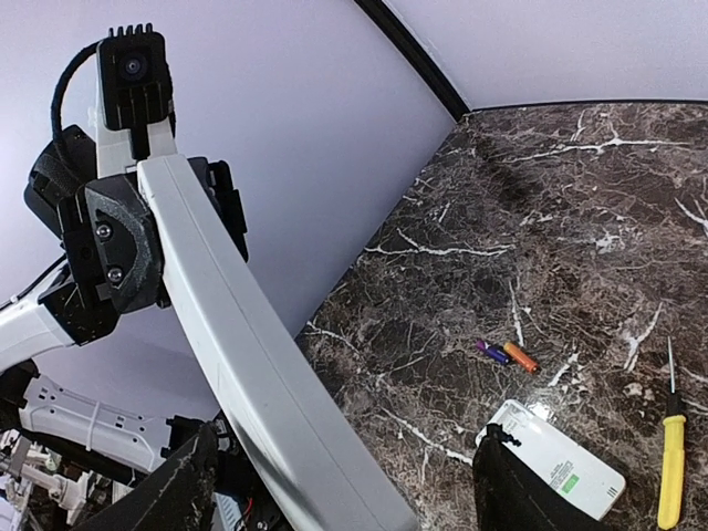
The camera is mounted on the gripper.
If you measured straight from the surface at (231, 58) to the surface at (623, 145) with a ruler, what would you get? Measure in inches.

As the crow flies, the surface at (231, 58) to the surface at (623, 145) is 23.2in.

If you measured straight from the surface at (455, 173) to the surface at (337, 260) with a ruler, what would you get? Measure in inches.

As the crow flies, the surface at (455, 173) to the surface at (337, 260) is 10.3in.

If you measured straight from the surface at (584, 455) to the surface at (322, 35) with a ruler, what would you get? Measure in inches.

As the crow flies, the surface at (584, 455) to the surface at (322, 35) is 27.5in.

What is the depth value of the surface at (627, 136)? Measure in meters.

The z-distance from the camera to the surface at (627, 136) is 0.367m.

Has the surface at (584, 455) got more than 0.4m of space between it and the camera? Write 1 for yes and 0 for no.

0

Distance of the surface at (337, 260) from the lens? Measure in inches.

The surface at (337, 260) appears at a camera distance of 27.4in.

